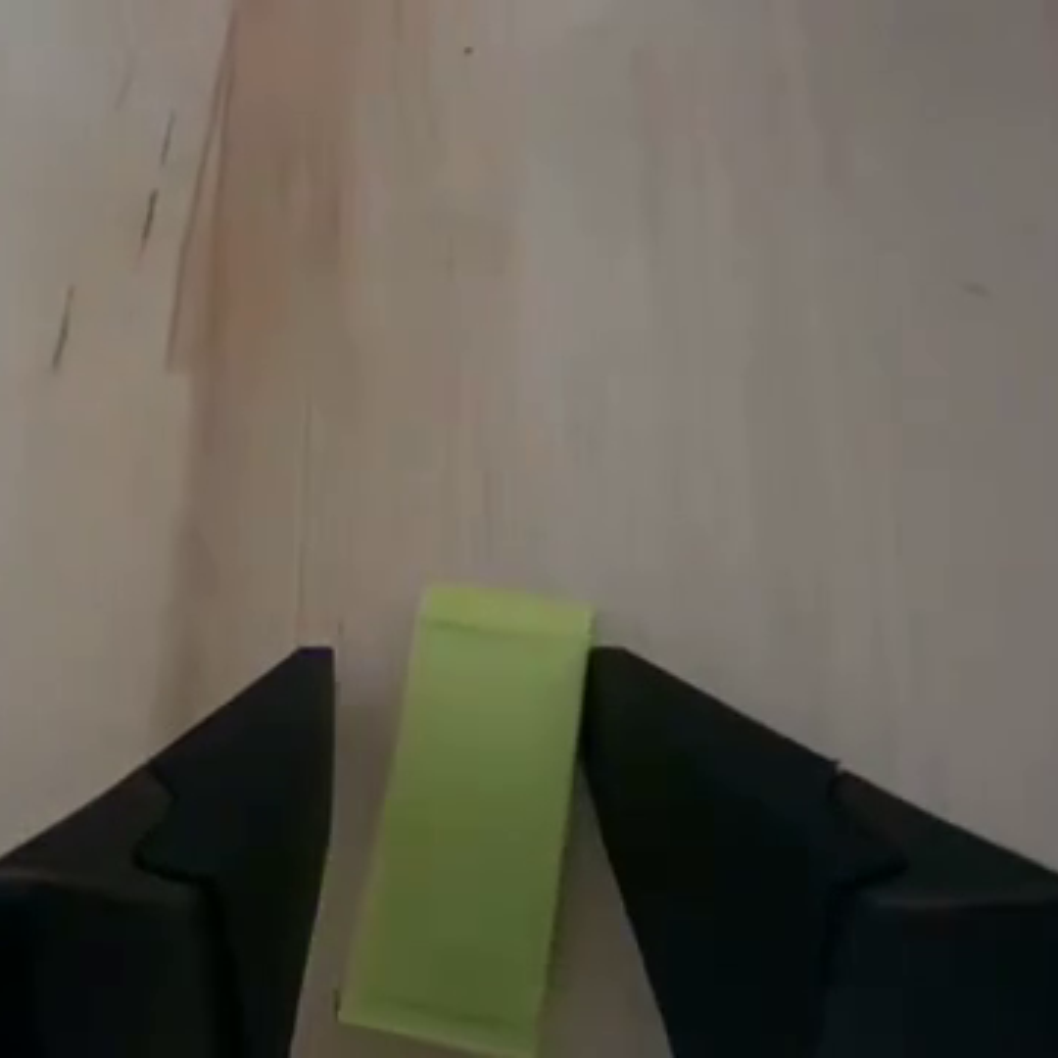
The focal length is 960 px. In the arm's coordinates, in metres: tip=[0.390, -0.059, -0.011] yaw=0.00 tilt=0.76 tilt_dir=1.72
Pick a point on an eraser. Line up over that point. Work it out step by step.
Eraser: at (468, 809)
Going straight down, the gripper lands at: (479, 704)
Error right in the image ≈ -0.001 m
Error up in the image ≈ -0.013 m
Image right, in the arm's axes = (cos(yaw), sin(yaw)) = (cos(0.00), sin(0.00)) = (1.000, 0.000)
Image up, in the arm's axes = (-sin(yaw), cos(yaw)) = (0.000, 1.000)
Move = error right × image right + error up × image up = -0.001 × (1.000, 0.000) + (-0.013) × (0.000, 1.000) = (-0.001, -0.013) m
New position = tip + move = (0.390, -0.059) + (-0.001, -0.013) = (0.389, -0.072) m
Length of the move = √((-0.001)² + (-0.013)²) = 0.013 m
Lined up before the move (within 0.02 m)? 0.013 < 0.02, so yes
